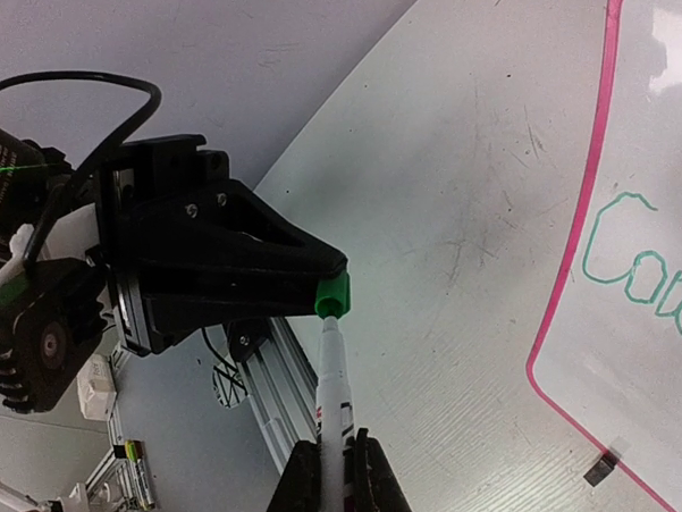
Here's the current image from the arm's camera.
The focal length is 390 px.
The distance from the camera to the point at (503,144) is 37.5 cm.
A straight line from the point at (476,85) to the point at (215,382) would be 53.6 cm long.
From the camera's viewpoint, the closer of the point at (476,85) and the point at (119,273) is the point at (119,273).
